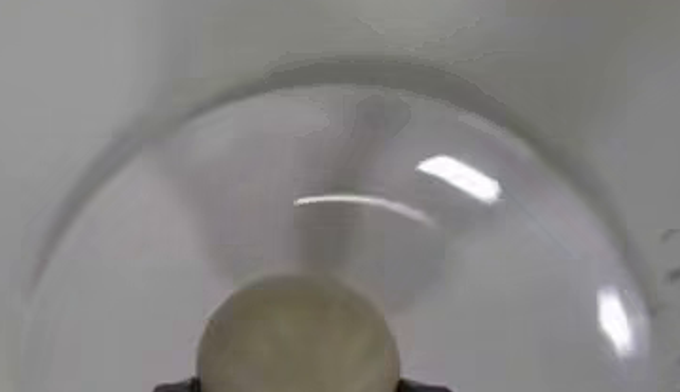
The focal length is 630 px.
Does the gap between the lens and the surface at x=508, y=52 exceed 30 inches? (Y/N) N.
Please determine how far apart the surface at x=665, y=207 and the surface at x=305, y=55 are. 8.1 inches.
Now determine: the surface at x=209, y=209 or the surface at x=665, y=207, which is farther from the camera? The surface at x=665, y=207.
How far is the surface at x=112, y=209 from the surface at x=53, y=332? 2.6 inches.
